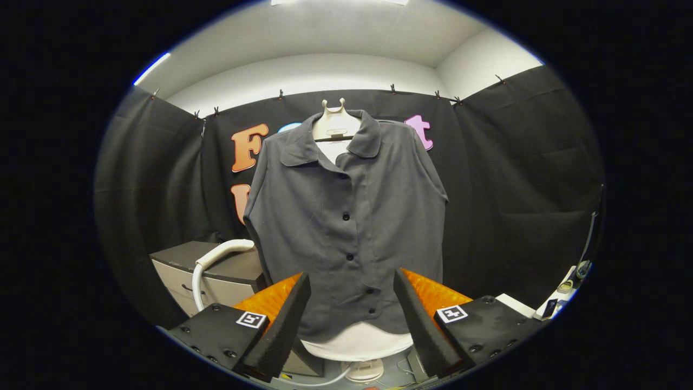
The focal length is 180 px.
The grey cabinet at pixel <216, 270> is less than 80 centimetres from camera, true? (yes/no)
Yes.
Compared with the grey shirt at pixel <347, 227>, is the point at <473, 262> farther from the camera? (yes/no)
Yes.
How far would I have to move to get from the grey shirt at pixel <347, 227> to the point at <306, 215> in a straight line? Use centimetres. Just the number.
9.3
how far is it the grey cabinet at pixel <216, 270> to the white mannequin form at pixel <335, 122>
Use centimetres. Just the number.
56.9
